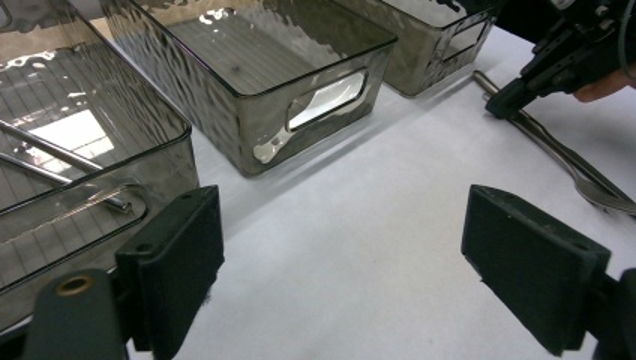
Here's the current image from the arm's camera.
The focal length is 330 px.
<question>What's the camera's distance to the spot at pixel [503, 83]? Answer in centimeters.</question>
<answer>Close to 38.8 cm.</answer>
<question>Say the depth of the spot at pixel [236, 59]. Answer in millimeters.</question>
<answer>I'd estimate 348 mm.</answer>
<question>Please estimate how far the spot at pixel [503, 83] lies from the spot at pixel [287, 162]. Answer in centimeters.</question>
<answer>~29.5 cm</answer>
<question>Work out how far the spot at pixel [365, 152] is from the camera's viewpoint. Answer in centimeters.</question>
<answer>About 28.3 cm from the camera.</answer>
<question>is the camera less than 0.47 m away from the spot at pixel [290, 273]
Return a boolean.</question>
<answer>true</answer>
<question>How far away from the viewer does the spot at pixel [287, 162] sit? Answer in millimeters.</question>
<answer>That's 265 mm.</answer>
